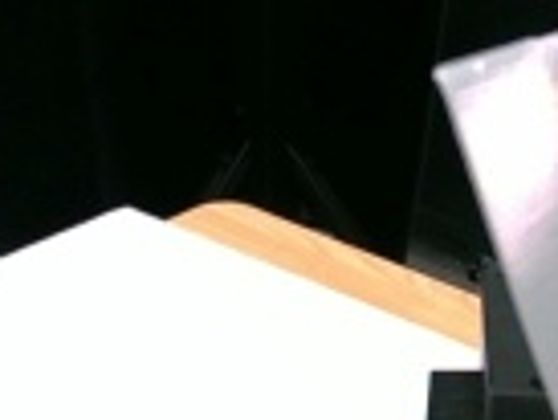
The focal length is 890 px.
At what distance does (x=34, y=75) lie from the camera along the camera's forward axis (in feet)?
4.22

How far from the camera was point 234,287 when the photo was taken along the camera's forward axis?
0.47 metres

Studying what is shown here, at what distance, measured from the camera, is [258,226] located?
578mm

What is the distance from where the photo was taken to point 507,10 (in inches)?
59.03

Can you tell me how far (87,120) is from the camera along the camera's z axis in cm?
137.2

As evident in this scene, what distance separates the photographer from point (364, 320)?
444 mm

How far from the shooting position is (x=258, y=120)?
1.54m

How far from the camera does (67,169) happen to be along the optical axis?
1.37 metres

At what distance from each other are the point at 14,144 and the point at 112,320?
0.89 metres

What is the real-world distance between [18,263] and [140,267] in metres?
0.06

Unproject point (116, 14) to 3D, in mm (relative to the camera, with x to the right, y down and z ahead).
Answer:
(-218, -272, 1360)

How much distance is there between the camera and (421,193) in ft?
5.13

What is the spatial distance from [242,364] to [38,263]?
14.4 centimetres

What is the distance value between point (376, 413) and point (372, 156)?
122.6 cm

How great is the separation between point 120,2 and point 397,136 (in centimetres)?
48.2

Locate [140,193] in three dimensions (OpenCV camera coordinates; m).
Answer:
(-0.207, -0.022, 1.480)

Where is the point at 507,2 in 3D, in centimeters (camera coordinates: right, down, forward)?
(38.7, -35.3, 148.9)

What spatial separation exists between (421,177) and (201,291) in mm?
1117
